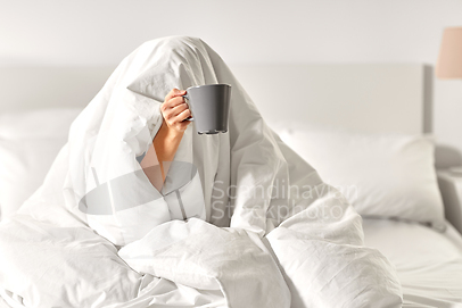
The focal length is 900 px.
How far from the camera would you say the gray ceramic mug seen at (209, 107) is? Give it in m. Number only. 1.83
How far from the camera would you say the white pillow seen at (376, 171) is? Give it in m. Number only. 2.90
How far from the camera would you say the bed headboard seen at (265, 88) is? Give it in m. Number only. 3.33
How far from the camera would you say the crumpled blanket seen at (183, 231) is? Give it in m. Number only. 2.00
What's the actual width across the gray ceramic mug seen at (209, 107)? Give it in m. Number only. 0.10
